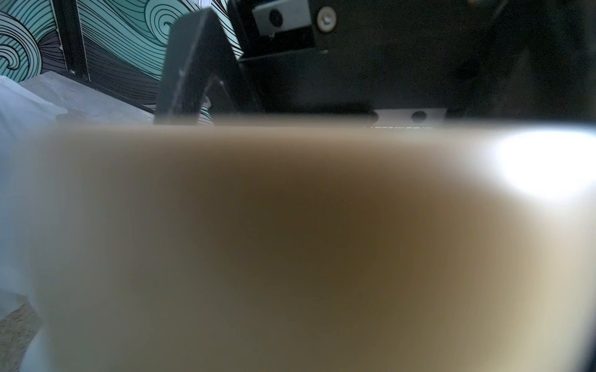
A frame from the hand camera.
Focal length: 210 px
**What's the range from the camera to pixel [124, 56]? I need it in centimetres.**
The depth is 55.9 centimetres.

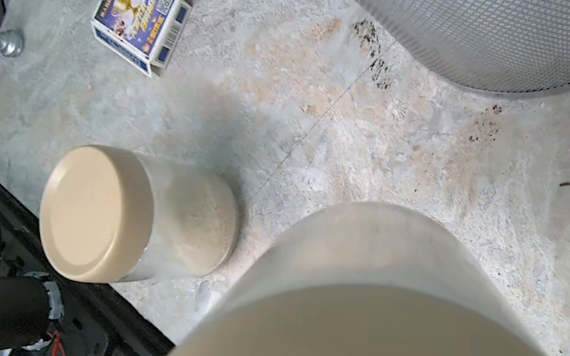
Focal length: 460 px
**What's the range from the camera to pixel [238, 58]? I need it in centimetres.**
The depth is 41.6 centimetres.

